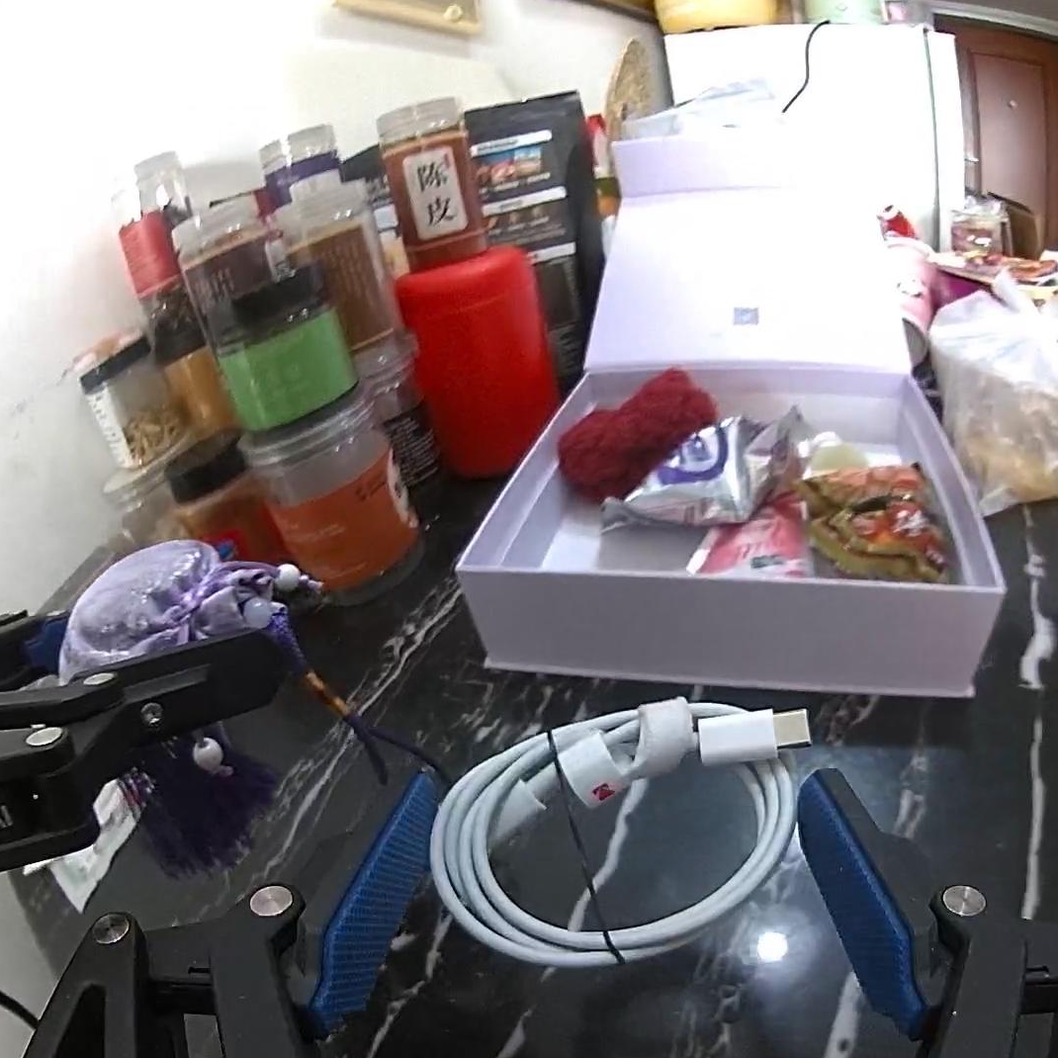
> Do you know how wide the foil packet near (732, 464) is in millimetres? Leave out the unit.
52
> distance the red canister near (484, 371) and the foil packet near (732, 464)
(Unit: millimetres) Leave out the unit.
177
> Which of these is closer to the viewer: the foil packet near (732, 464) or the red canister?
foil packet
